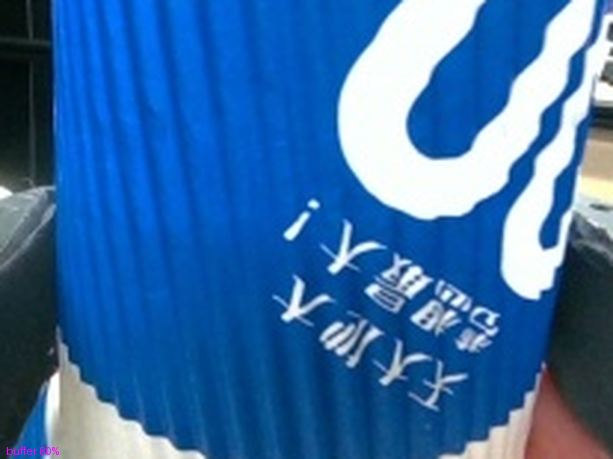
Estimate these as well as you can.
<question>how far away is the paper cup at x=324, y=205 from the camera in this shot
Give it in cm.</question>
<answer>5.6</answer>
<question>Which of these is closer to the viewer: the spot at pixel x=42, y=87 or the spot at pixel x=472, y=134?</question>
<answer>spot at pixel x=472, y=134</answer>
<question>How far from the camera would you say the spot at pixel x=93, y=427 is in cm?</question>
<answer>7.4</answer>
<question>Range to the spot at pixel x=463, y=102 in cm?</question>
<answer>5.5</answer>
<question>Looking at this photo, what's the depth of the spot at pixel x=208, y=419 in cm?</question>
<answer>6.5</answer>
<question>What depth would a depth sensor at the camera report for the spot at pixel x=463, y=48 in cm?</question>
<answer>5.3</answer>
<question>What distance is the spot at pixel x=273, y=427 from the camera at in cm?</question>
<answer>6.4</answer>
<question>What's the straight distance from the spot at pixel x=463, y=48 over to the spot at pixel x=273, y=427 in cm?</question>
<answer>3.9</answer>
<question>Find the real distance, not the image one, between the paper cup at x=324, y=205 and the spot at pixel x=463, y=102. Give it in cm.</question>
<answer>1.4</answer>
